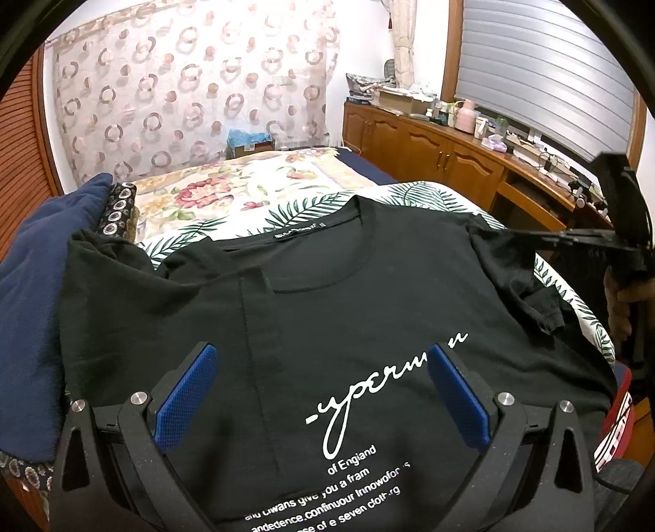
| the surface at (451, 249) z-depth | 10.2 in |
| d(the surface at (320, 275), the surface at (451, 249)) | 6.1 in |
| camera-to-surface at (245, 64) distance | 48.7 in |
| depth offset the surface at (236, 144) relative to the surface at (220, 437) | 54.9 in |
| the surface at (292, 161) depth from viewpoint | 45.1 in |
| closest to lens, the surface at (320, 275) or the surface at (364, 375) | the surface at (364, 375) |
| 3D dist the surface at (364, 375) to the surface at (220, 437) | 3.9 in |
